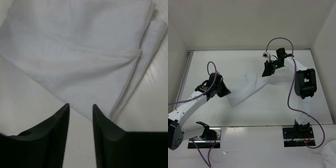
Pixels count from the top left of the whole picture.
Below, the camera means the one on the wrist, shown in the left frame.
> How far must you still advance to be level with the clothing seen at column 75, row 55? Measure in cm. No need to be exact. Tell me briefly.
12 cm.
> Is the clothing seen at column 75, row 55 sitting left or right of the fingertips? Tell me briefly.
Confirmed: left.
